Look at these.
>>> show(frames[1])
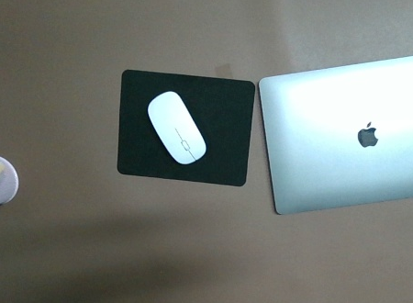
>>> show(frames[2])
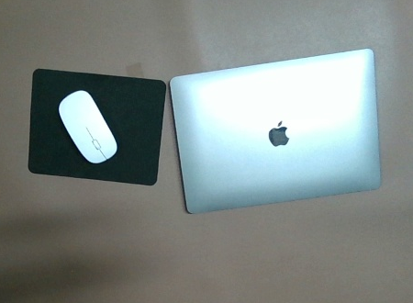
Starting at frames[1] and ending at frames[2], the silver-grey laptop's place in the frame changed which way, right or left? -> left
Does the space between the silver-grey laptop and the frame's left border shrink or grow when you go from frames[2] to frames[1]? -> grow
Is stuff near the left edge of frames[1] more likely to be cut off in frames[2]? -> yes
